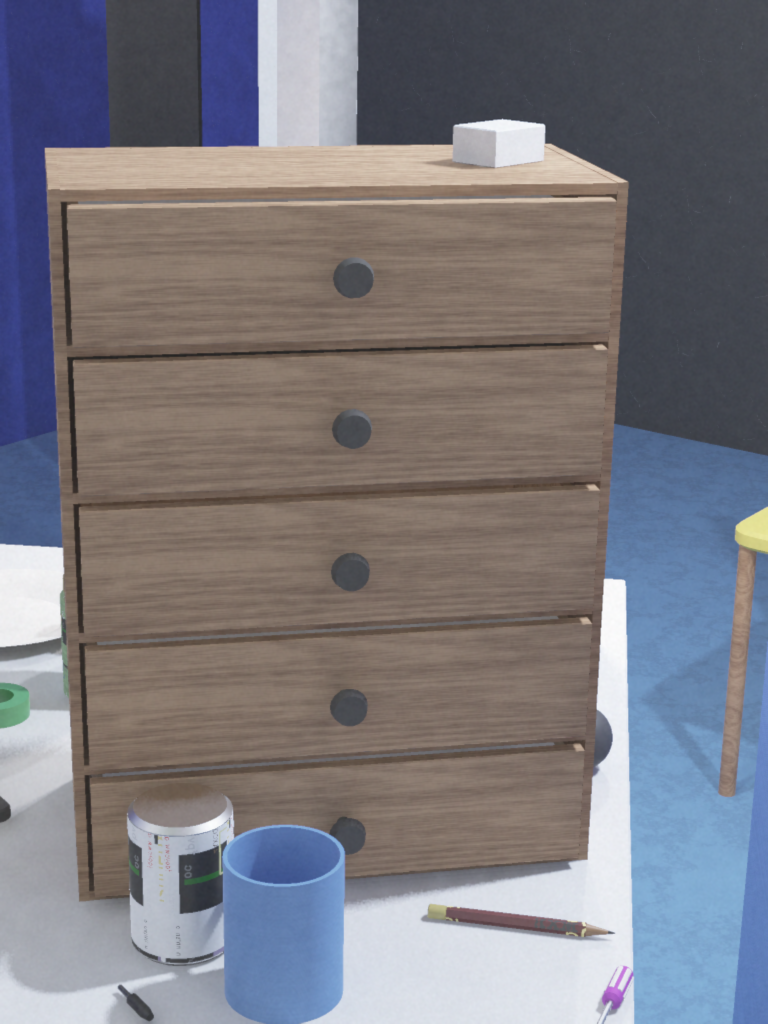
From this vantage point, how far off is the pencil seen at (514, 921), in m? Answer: around 1.32 m
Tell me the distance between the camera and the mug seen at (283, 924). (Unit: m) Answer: around 1.19 m
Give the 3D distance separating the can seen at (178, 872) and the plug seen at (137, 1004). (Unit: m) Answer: around 0.09 m
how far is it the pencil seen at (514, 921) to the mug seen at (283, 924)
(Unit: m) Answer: around 0.21 m
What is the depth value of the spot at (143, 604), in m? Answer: around 1.27 m
